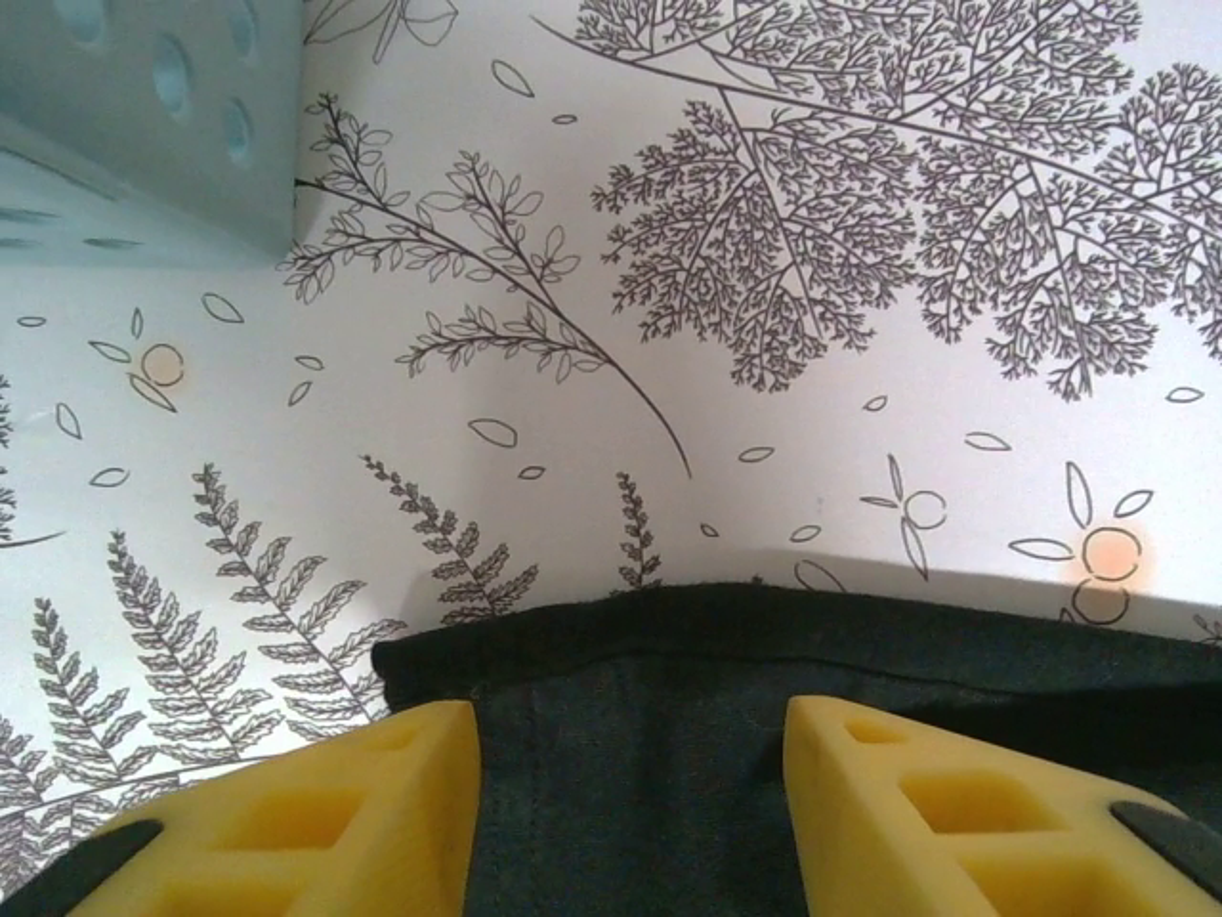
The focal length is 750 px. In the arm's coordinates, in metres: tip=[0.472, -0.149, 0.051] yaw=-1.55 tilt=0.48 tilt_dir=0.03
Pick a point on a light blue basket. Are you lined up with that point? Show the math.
Light blue basket: at (149, 109)
Spot straight below the gripper: (631, 684)
Gap right in the image: about -0.051 m
Gap up in the image: about 0.073 m
Image right, in the arm's axes = (cos(yaw), sin(yaw)) = (cos(-1.55), sin(-1.55)) = (0.021, -1.000)
Image up, in the arm's axes = (-sin(yaw), cos(yaw)) = (1.000, 0.021)
Move = gap right * image right + gap up * image up = -0.051 * (0.021, -1.000) + 0.073 * (1.000, 0.021) = (0.072, 0.053) m
Target = tip + move = (0.472, -0.149) + (0.072, 0.053) = (0.544, -0.096) m
Length of the move = sqrt(0.072^2 + 0.053^2) = 0.089 m
Lined up (within 0.02 m)? 0.089 >= 0.02, so no
